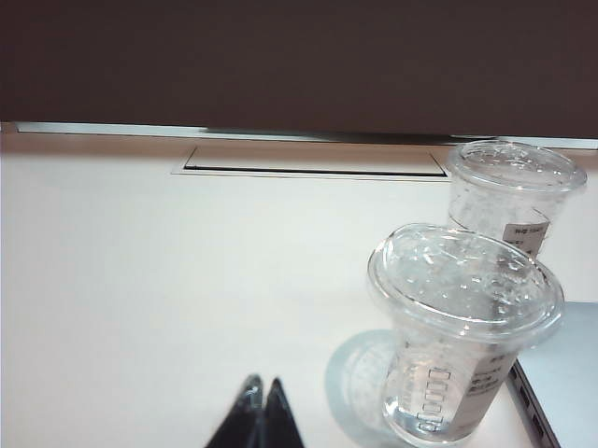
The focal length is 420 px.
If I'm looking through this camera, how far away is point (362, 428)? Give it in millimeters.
257 mm

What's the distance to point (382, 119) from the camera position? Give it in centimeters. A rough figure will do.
69 cm

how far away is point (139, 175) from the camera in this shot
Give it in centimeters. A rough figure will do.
57 cm

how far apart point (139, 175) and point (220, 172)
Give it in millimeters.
105 mm

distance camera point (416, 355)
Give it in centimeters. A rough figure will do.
21 cm

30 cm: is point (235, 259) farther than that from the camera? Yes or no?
Yes

